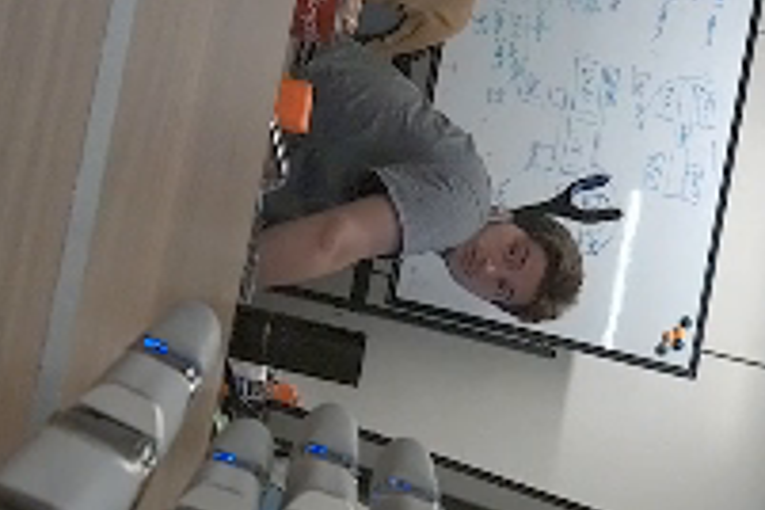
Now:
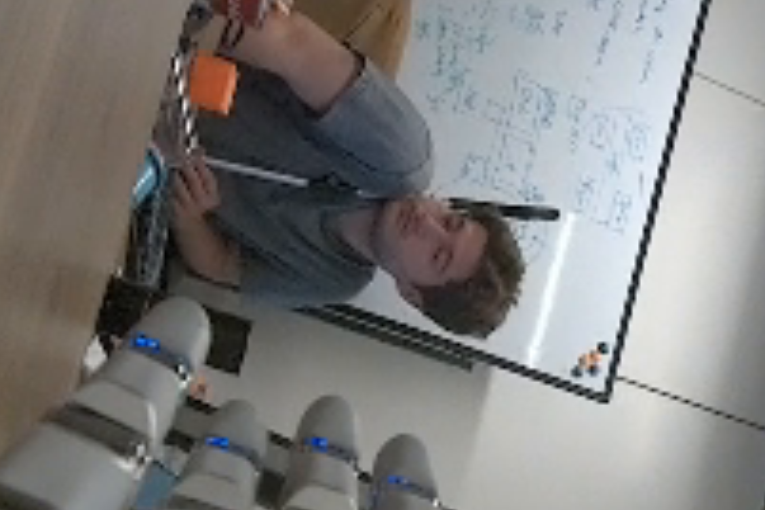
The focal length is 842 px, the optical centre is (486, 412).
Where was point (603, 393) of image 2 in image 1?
[689, 369]
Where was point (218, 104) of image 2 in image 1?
[298, 124]
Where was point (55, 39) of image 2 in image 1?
[194, 89]
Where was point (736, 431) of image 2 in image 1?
out of view
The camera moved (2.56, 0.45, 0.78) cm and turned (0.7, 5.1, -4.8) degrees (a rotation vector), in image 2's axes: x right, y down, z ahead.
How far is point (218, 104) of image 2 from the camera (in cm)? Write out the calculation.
In image 1: (298, 124)
Lens distortion: small, but non-square pixels can throw off triangulation
Depth by eye ≈ 108.6 cm
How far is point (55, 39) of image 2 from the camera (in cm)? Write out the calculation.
In image 1: (194, 89)
Lens distortion: small, but non-square pixels can throw off triangulation
Depth by eye ≈ 30.7 cm
